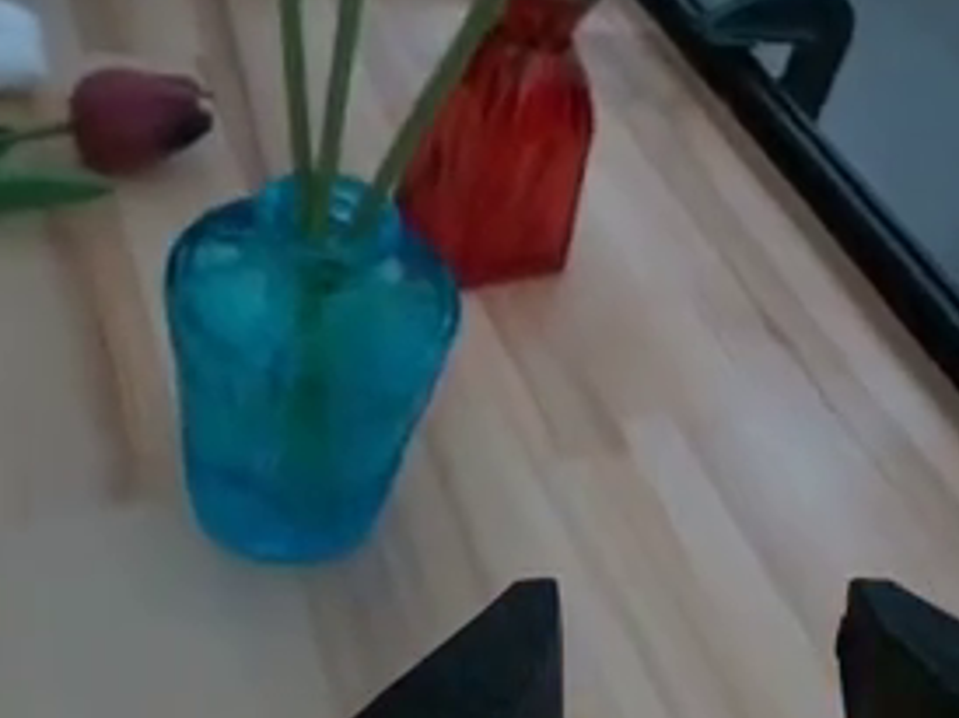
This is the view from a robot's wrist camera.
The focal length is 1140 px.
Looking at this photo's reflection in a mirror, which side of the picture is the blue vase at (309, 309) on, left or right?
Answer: right
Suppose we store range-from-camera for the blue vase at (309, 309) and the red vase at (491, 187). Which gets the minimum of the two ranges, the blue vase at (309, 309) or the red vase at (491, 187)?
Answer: the blue vase
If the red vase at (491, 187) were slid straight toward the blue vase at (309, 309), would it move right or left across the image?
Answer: left
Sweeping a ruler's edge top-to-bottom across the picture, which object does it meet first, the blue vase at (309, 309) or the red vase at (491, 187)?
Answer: the red vase
